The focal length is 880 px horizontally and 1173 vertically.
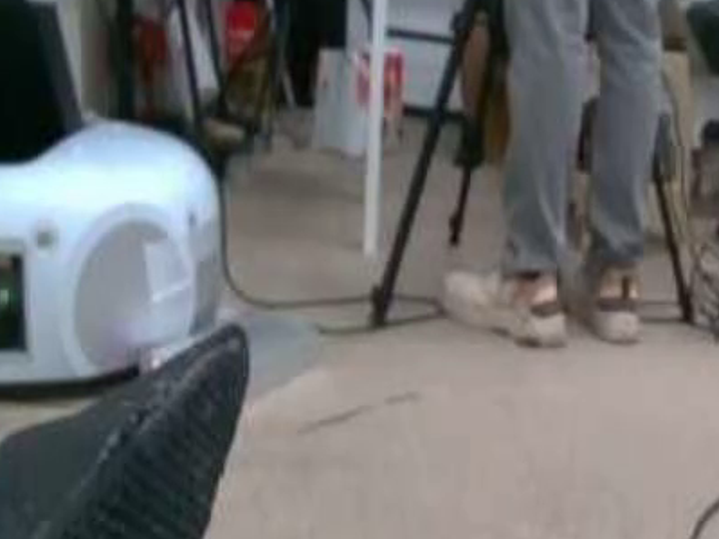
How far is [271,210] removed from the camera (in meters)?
2.011

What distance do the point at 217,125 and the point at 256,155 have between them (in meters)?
0.282

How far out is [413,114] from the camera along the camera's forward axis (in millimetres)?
3111

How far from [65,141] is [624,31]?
85.4 cm

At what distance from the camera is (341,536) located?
0.953m

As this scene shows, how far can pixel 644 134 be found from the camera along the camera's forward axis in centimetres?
148.2

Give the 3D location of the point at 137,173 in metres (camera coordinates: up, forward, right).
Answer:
(0.088, 1.197, -0.268)

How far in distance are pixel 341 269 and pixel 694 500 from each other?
83.0cm

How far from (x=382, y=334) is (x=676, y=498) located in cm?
54.9

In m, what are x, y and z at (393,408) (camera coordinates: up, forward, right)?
(-0.143, 1.219, 0.050)

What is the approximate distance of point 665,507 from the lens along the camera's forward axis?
1.040m

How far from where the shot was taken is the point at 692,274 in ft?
5.916

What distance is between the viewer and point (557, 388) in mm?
1321

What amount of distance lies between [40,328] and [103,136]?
251 mm

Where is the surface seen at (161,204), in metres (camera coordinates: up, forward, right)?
(0.060, 1.194, -0.240)

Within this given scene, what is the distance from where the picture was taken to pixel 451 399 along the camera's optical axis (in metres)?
1.266

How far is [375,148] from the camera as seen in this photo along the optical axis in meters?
1.800
